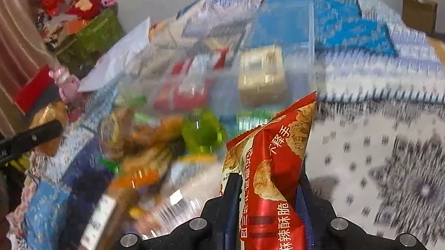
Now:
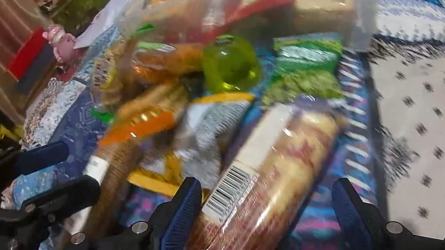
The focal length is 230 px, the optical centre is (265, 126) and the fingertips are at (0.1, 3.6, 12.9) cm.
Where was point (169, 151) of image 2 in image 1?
[158, 195]
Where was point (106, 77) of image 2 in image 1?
[112, 137]
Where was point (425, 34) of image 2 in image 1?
[368, 92]
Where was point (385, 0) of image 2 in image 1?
[339, 61]
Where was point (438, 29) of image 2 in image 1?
[382, 84]
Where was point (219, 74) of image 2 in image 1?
[194, 140]
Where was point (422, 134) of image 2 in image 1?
[336, 186]
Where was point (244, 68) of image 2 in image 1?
[212, 135]
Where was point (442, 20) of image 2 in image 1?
[389, 74]
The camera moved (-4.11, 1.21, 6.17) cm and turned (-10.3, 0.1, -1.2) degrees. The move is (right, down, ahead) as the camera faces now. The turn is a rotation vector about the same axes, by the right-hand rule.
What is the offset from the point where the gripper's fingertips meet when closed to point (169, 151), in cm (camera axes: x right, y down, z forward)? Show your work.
Match in image 1: (158, 195)
Lens distortion: too large to triangulate
Depth ≈ 13.1 cm
Right of the camera ≈ -5.9 cm
Down from the camera ≈ 1.5 cm
From the fingertips = (right, down, depth) - fingertips = (-5.9, 1.5, 13.1) - (0.1, 3.6, 12.9) = (-6.0, -2.1, 0.2) cm
Between the fingers? no
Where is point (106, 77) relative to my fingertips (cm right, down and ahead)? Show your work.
Match in image 1: (112, 137)
Lens distortion: too large to triangulate
Depth ≈ 16.8 cm
Right of the camera ≈ -14.3 cm
Down from the camera ≈ -4.4 cm
From the fingertips = (right, down, depth) - fingertips = (-14.3, -4.4, 16.8) - (0.1, 3.6, 12.9) = (-14.4, -8.0, 3.9) cm
Between the fingers? no
